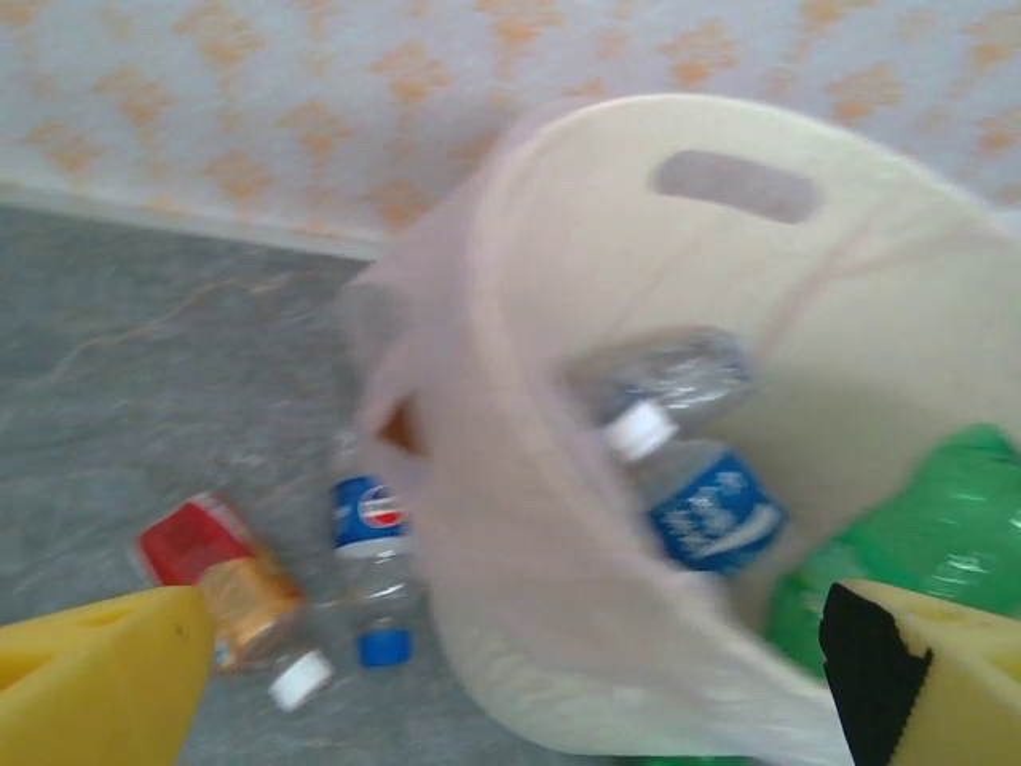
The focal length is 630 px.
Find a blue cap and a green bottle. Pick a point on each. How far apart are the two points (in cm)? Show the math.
Blue cap: at (385, 647), depth: about 36.9 cm
Green bottle: at (945, 538), depth: about 22.1 cm
Gap in the image plane: about 24.8 cm
Depth gap = 36.9 - 22.1 = 14.8 cm
Total distance = sqrt(gap in the image plane^2 + depth gap^2) = sqrt(24.8^2 + 14.8^2) = 28.9 cm
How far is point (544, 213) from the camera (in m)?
0.28
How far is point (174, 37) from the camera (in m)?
0.46
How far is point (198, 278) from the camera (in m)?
0.53
